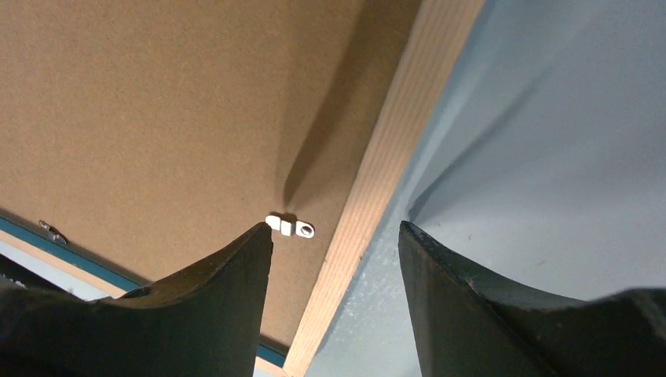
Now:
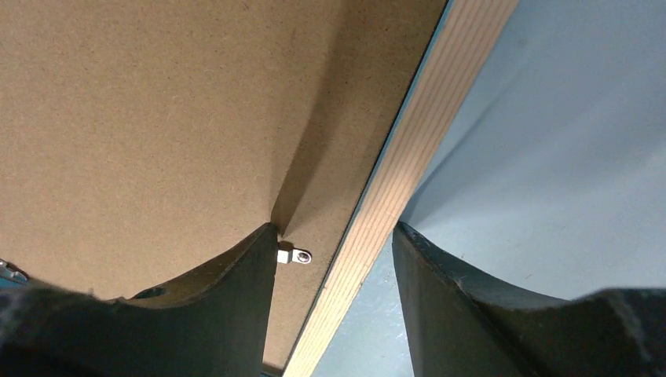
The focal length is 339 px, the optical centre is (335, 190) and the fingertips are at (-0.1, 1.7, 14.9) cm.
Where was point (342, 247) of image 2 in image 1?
[339, 225]
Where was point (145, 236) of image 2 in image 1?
[162, 204]
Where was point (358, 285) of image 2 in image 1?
[358, 259]
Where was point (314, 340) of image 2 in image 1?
[317, 317]
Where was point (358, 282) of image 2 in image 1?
[358, 255]
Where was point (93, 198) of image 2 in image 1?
[116, 167]
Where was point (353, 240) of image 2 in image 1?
[348, 220]
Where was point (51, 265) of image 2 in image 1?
[85, 230]
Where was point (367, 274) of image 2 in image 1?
[366, 248]
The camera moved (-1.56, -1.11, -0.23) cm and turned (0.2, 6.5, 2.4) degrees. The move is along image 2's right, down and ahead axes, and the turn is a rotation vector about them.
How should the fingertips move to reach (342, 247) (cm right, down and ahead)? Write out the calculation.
In image 1: (339, 225)
Lens distortion: small
Corrected for the turn = (339, 225) rotated by (-0.2, -6.5, -2.4) degrees = (302, 227)
Shift in x = 302 − 342 = -40 px
Pixels from centre = 302 − 335 = -33 px
Depth = (focal length × move right − pixels from centre × move ahead) / shift = (339 × (-1.56) − (-33) × (-0.23)) / (-40) = (-528.84 − 7.59) / (-40) = -536.43 / (-40) = 13.4 cm
Right of the camera = (x − centre x) × depth / focal length = (342 − 335) × 13.4 / 339 = 0.3 cm
Down from the camera = (y − centre y) × depth / focal length = (247 − 190) × 13.4 / 339 = 2.3 cm
From the fingertips = (right, down, depth) − fingertips = (0.3, 2.3, 13.4) − (-0.1, 1.7, 14.9) = (0.4, 0.6, -1.5) cm
If I closed now, would that point be between the fingertips? yes
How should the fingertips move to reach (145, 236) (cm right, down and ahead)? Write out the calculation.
In image 1: (162, 204)
Lens distortion: small
Corrected for the turn = (162, 204) rotated by (-0.2, -6.5, -2.4) degrees = (111, 215)
Shift in x = 111 − 145 = -34 px
Pixels from centre = 111 − 335 = -224 px
Depth = (focal length × move right − pixels from centre × move ahead) / shift = (339 × (-1.56) − (-224) × (-0.23)) / (-34) = (-528.84 − 51.52) / (-34) = -580.36 / (-34) = 17.1 cm
Right of the camera = (x − centre x) × depth / focal length = (145 − 335) × 17.1 / 339 = -9.6 cm
Down from the camera = (y − centre y) × depth / focal length = (236 − 190) × 17.1 / 339 = 2.3 cm
From the fingertips = (right, down, depth) − fingertips = (-9.6, 2.3, 17.1) − (-0.1, 1.7, 14.9) = (-9.5, 0.6, 2.2) cm
If I closed now, would that point be between the fingertips? no
